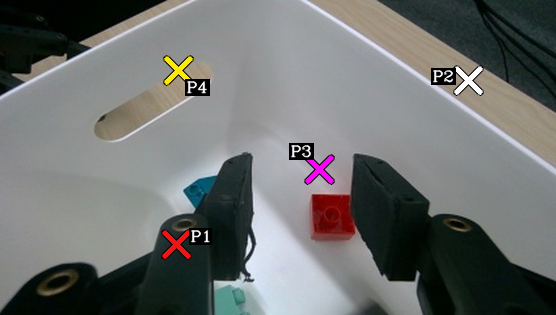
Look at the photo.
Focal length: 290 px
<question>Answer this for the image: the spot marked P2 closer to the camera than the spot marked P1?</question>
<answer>No.</answer>
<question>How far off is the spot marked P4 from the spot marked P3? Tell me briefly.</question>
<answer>141 mm or so.</answer>
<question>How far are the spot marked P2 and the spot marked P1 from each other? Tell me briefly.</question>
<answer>About 358 mm.</answer>
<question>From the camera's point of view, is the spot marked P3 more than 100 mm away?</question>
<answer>Yes.</answer>
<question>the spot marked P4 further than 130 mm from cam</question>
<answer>Yes.</answer>
